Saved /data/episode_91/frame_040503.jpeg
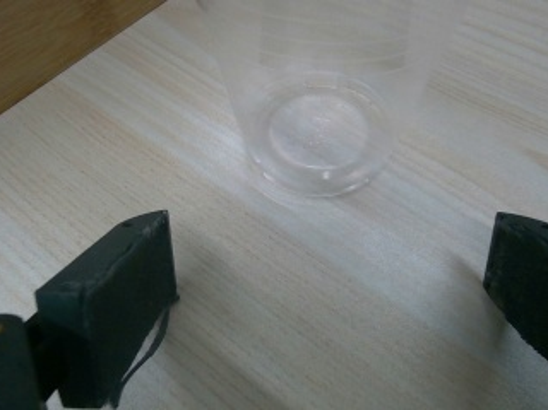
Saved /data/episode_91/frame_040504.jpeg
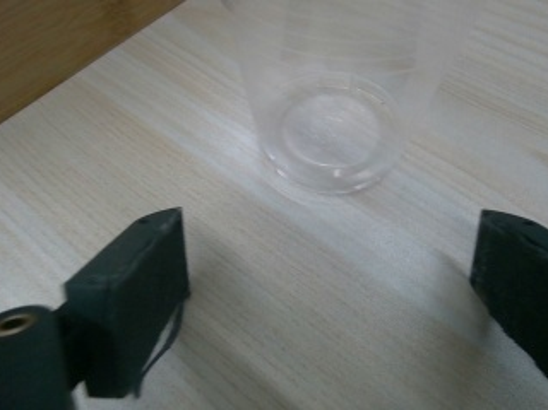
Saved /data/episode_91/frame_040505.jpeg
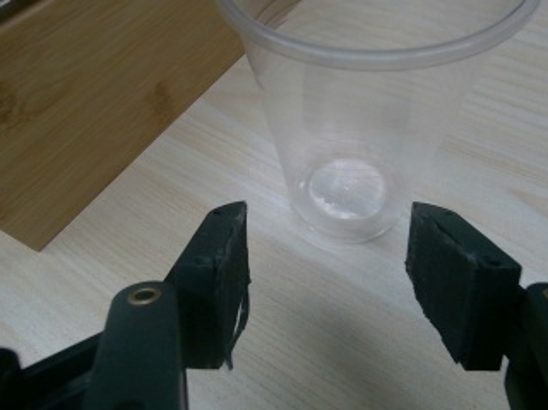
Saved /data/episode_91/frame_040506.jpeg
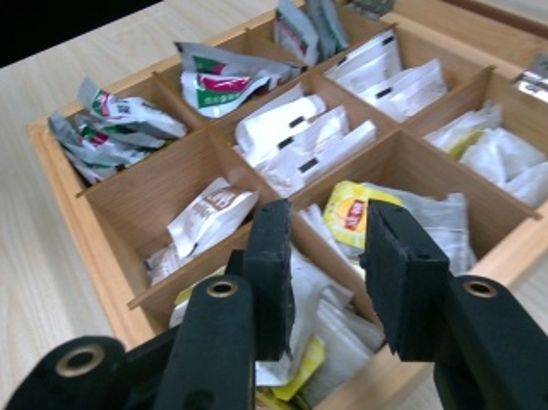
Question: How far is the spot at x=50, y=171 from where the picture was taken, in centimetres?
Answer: 19.6

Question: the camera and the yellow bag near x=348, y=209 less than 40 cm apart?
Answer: Yes.

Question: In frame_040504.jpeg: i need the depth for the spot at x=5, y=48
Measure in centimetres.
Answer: 12.5

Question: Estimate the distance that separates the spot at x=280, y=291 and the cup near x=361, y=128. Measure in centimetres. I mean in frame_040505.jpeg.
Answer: 7.8

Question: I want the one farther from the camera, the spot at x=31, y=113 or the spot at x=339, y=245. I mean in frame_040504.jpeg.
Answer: spot at x=31, y=113

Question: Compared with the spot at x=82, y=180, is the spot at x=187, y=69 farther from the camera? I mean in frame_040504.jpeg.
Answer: Yes.

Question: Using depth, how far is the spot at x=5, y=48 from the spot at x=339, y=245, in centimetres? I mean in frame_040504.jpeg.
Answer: 12.5

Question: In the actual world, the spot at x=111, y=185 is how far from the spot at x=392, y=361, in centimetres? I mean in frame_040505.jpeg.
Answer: 14.0

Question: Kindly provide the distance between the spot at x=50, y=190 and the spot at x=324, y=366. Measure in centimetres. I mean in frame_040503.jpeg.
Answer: 9.8

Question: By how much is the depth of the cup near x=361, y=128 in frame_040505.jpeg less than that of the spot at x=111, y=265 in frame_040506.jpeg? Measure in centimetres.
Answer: 7.0

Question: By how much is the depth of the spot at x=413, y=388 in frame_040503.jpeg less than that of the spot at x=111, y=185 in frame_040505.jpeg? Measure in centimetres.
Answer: 8.9

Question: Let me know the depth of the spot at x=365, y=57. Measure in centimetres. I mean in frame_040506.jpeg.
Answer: 22.3

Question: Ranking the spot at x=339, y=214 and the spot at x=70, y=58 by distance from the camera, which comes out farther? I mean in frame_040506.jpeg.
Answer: spot at x=70, y=58

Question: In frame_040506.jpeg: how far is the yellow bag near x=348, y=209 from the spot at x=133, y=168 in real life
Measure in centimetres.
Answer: 10.6

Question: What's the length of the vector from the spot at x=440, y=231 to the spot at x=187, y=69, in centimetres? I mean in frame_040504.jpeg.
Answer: 11.0

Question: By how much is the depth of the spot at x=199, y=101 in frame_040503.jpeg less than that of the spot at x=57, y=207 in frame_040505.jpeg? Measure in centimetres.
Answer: 2.3

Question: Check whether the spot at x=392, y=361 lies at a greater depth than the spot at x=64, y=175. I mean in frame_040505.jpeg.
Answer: No.

